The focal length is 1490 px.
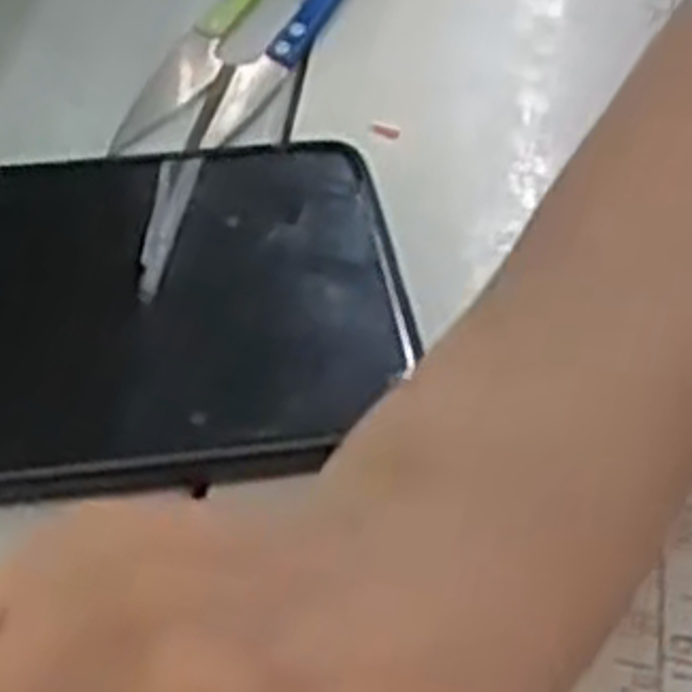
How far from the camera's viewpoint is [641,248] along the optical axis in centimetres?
27.5

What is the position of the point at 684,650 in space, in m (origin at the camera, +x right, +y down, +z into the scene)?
(0.060, 0.055, 0.281)

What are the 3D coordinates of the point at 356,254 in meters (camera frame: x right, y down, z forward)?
(0.002, -0.019, 0.314)

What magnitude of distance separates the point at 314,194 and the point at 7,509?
0.094 meters

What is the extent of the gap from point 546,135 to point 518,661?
6.02 inches

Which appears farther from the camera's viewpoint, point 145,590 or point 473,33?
point 473,33

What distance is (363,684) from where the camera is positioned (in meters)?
0.212

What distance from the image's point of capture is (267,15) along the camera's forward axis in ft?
1.174

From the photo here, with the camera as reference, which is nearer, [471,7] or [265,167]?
[265,167]

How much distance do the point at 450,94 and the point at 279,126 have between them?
40mm

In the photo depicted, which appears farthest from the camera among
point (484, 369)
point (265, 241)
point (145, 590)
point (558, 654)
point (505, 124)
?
point (505, 124)

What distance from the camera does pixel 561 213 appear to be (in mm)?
290

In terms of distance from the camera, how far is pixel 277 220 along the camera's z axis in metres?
0.314

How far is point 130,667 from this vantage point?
198mm

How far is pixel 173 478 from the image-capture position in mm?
283

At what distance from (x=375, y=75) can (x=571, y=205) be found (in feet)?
0.258

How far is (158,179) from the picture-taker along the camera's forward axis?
0.314 metres

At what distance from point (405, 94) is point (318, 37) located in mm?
25

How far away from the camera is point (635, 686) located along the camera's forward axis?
27.6 cm

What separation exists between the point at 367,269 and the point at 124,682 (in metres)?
0.135

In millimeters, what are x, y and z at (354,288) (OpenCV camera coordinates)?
(2, -12, 312)

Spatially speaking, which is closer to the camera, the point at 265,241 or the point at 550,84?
the point at 265,241

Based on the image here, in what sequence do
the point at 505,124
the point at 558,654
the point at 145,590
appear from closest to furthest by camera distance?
the point at 145,590
the point at 558,654
the point at 505,124
